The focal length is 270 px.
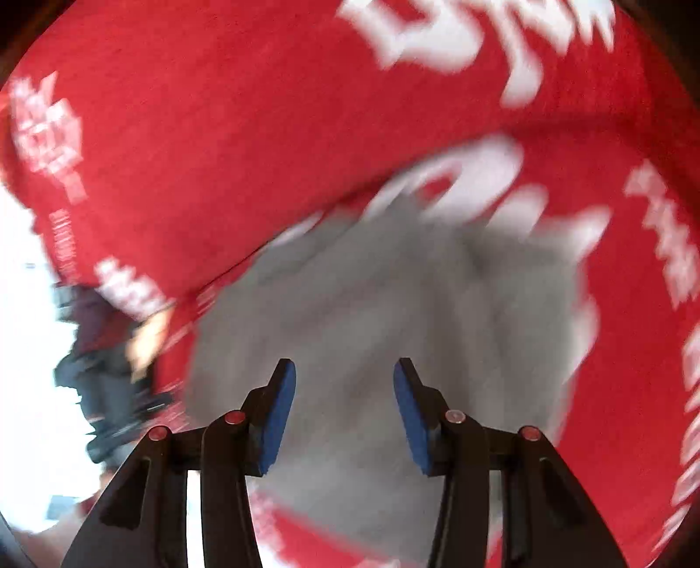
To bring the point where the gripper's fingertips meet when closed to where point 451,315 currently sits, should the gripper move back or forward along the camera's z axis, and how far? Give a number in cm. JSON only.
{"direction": "forward", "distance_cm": 3.4}

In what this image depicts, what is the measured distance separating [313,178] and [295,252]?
9.6cm

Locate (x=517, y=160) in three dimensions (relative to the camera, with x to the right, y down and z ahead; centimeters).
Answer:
(12.8, -10.0, 15.3)

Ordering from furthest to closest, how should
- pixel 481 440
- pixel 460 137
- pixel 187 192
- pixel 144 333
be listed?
pixel 144 333 → pixel 187 192 → pixel 460 137 → pixel 481 440

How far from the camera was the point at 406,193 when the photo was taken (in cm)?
21.1

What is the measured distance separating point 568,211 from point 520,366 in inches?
4.16

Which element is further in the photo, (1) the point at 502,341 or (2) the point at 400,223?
(2) the point at 400,223

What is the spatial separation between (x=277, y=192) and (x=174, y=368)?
58.7 centimetres

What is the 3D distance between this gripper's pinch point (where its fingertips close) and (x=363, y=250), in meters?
0.124

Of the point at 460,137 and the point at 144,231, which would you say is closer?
the point at 460,137

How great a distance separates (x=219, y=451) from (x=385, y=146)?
21.5 cm

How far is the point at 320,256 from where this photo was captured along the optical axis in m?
0.266

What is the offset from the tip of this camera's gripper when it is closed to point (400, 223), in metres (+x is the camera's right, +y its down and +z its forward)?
(0.043, -0.094, 0.081)

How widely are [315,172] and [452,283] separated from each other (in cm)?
14.7

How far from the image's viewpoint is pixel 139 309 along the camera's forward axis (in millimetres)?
665

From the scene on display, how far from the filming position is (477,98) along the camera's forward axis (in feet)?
0.420

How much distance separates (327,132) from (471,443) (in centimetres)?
20.4

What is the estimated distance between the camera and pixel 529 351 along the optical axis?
0.127 m

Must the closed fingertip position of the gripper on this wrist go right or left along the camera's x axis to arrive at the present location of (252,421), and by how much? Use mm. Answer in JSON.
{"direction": "left", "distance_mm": 31}

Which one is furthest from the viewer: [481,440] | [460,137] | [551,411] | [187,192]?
[187,192]

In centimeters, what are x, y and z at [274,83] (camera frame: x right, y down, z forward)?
(-4.6, -13.7, 13.0)

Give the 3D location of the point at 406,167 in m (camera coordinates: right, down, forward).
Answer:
(0.052, -0.109, 0.208)

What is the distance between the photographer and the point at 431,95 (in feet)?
0.439

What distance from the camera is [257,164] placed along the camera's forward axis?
0.207 metres

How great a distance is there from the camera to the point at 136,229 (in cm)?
30.4

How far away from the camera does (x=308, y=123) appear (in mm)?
165

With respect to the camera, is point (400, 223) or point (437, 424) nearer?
point (437, 424)
